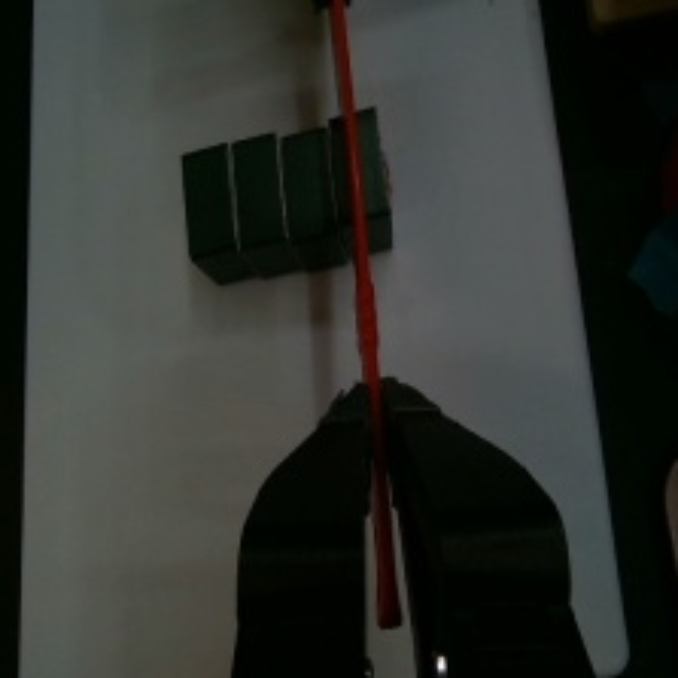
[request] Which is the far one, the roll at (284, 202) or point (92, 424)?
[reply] point (92, 424)
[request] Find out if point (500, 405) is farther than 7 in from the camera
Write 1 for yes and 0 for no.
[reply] 1
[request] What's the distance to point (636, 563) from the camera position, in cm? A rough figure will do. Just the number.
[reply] 20
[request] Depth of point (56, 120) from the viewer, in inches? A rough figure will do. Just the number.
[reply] 10
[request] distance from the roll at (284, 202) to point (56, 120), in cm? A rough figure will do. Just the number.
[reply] 16
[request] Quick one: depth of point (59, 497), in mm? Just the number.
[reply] 233
